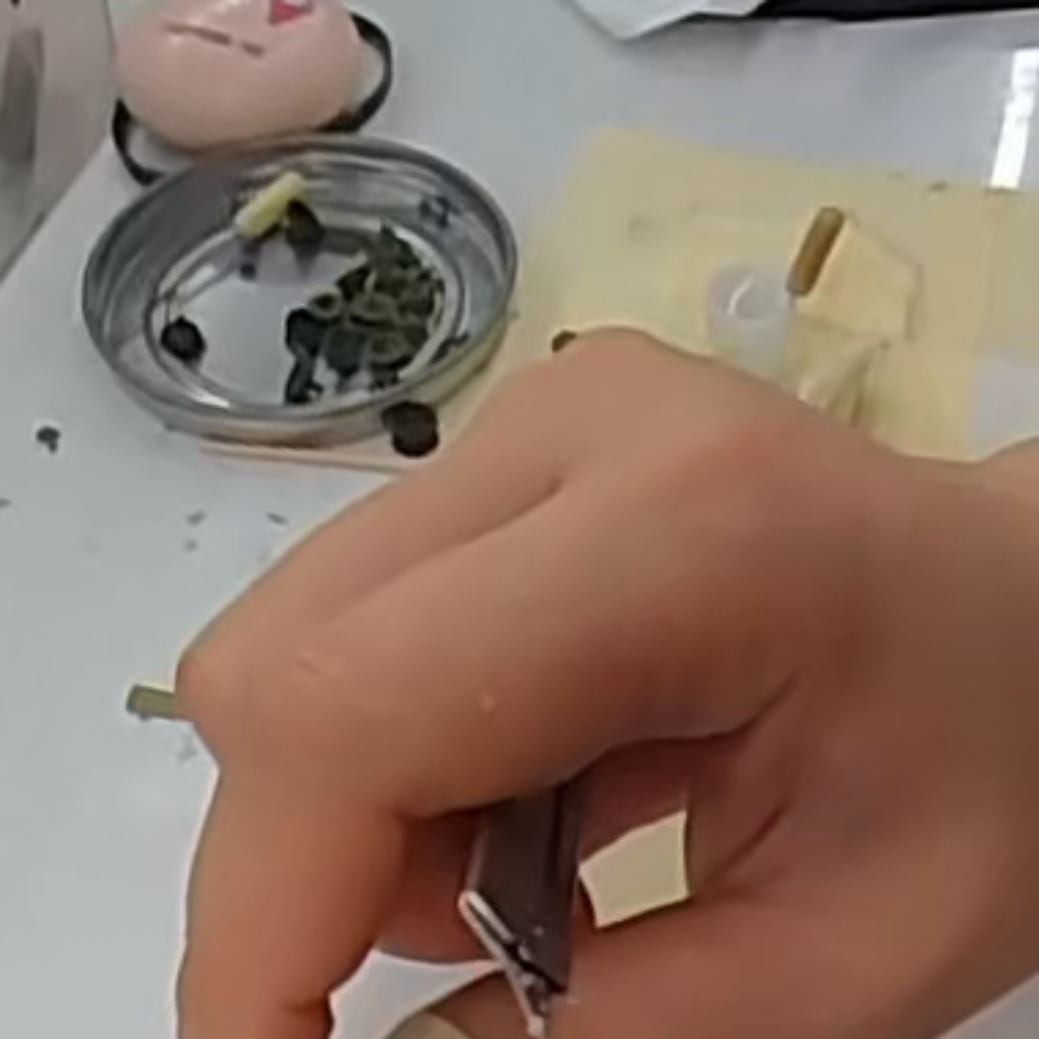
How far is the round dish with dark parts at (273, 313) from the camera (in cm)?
35.6
